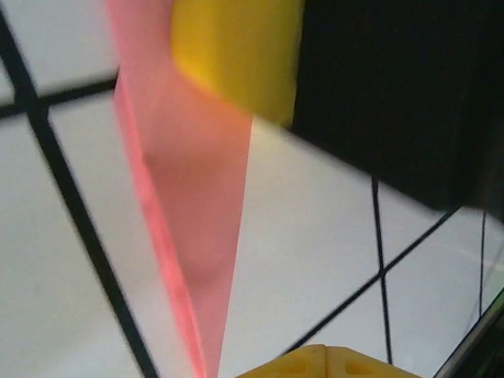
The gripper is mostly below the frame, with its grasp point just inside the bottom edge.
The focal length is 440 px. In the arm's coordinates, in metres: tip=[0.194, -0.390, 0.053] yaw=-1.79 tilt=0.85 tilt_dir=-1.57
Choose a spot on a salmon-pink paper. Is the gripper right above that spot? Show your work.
Salmon-pink paper: at (186, 139)
Spot straight below the gripper: (206, 302)
Offset right in the image ≈ -0.002 m
Offset up in the image ≈ 0.046 m
Image right, in the arm's axes = (cos(yaw), sin(yaw)) = (cos(-1.79), sin(-1.79)) = (-0.217, -0.976)
Image up, in the arm's axes = (-sin(yaw), cos(yaw)) = (0.976, -0.217)
Move = offset right · image right + offset up · image up = -0.002 · (-0.217, -0.976) + 0.046 · (0.976, -0.217) = (0.045, -0.008) m
Target = tip + move = (0.194, -0.390) + (0.045, -0.008) = (0.239, -0.398) m
Length of the move = √(0.045² + (-0.008)²) = 0.046 m
Lined up (within 0.02 m)? 0.046 ≥ 0.02, so no
